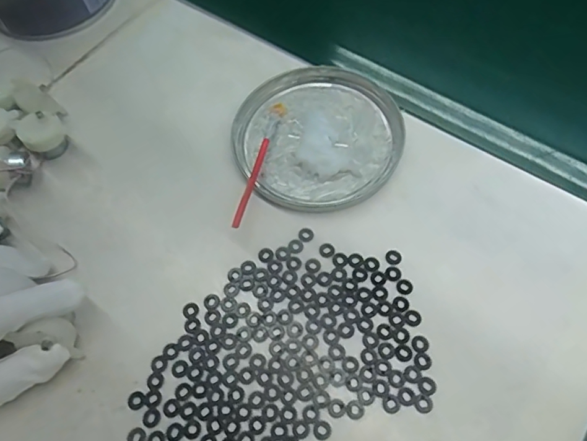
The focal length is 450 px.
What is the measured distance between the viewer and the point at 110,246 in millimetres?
329

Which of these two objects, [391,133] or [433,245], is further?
[391,133]

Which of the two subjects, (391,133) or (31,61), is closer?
(391,133)

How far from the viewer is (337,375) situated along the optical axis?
0.277m

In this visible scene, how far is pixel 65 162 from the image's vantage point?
1.197 ft

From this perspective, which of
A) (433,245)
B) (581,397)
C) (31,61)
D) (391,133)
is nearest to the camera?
(581,397)

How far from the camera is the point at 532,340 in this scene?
0.282 meters

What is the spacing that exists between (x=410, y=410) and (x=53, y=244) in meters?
0.263

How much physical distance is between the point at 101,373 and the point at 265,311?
0.357ft

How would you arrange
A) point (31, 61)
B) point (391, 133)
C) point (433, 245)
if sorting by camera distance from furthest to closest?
point (31, 61)
point (391, 133)
point (433, 245)

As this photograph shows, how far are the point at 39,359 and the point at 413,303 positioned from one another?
232mm

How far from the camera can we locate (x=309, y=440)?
262mm

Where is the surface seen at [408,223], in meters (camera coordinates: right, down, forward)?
(0.081, 0.002, 0.321)

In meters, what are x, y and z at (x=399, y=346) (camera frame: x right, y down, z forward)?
(0.066, 0.079, 0.284)

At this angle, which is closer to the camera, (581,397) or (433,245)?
(581,397)

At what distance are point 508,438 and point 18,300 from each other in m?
0.293

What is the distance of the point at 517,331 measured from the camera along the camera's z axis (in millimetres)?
285

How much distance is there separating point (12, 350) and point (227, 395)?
13.1 cm

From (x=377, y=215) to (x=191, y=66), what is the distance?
0.640 feet

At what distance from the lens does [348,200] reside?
33.5cm

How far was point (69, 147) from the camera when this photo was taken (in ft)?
1.206

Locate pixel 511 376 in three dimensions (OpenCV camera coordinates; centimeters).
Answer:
(13.0, 9.3, 27.2)

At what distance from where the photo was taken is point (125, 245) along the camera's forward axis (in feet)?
1.086
